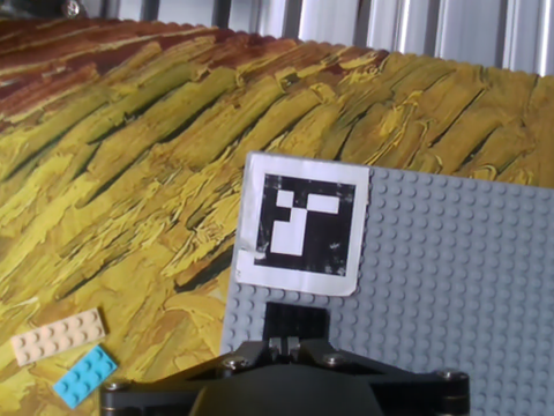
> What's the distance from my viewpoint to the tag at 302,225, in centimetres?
It's about 28.1 cm away.
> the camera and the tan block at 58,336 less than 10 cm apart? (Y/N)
N.
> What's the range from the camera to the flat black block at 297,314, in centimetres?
Maybe 27.7 cm.
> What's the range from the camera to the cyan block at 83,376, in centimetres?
Around 28.0 cm.
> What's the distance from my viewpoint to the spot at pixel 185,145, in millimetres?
That's 288 mm.
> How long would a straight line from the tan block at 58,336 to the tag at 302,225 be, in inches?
Roughly 5.6 in in a straight line.
